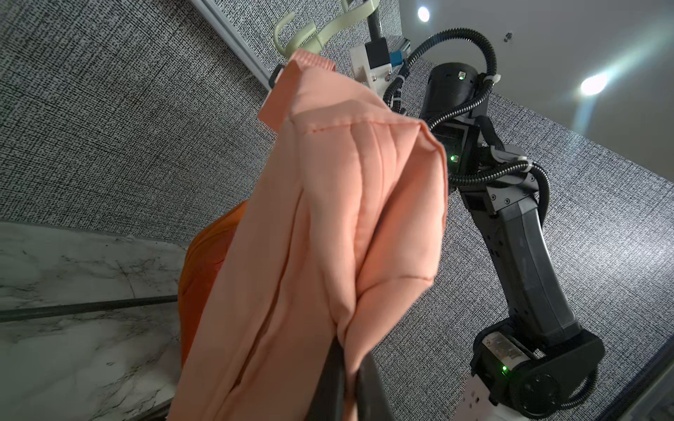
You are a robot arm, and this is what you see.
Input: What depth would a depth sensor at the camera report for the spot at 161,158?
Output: 51 centimetres
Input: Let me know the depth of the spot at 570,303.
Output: 58 centimetres
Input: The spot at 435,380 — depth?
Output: 64 centimetres
